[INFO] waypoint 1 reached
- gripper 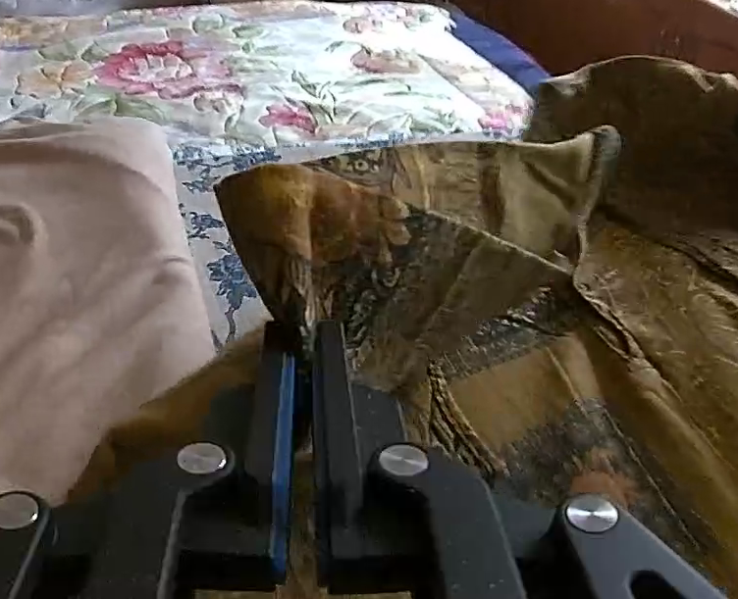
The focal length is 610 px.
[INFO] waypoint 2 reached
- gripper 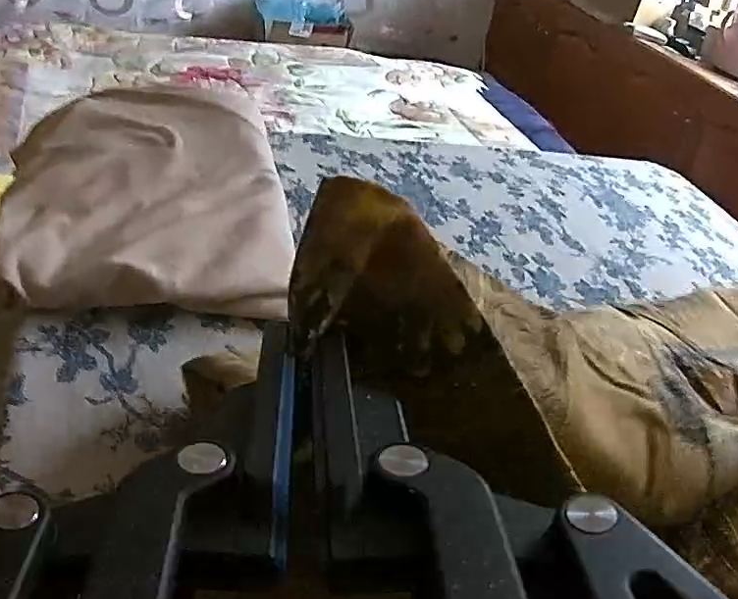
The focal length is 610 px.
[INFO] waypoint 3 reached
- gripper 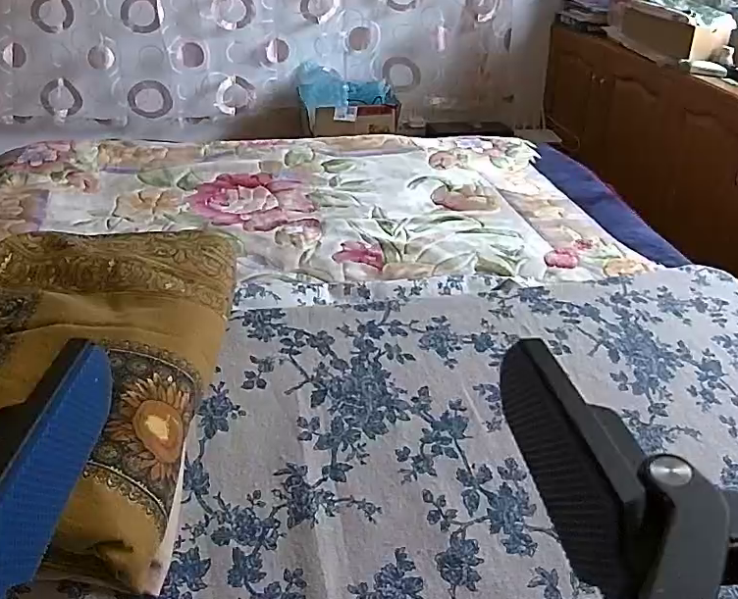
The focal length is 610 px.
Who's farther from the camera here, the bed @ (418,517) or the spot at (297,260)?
The spot at (297,260)
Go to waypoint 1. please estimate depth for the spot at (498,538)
7.0 cm
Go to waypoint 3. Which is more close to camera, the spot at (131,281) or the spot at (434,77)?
The spot at (131,281)
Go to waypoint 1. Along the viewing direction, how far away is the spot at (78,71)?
95.1 cm
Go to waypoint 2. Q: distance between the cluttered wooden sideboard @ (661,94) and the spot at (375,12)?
109.6 cm
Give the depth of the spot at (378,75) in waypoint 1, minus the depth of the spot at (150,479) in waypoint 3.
83.6 cm
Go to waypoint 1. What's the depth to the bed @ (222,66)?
103.1 cm
